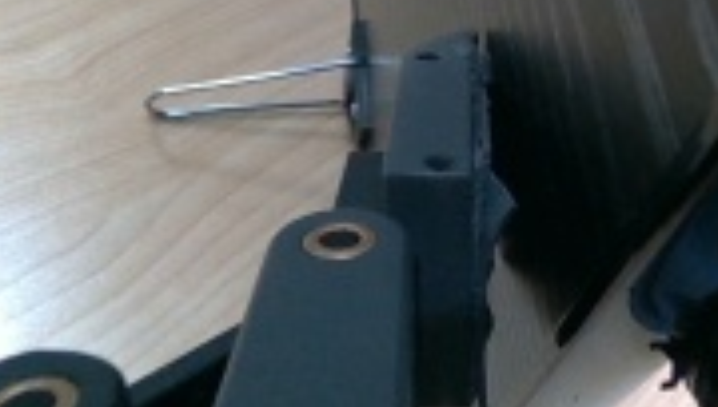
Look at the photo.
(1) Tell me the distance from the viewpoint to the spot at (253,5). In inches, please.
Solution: It's about 13.0 inches away.
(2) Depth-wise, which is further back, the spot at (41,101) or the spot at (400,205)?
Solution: The spot at (41,101), by depth.
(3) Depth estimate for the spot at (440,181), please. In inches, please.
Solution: Maybe 3.3 inches.
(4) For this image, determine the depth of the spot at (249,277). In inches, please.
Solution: I'd say 11.1 inches.
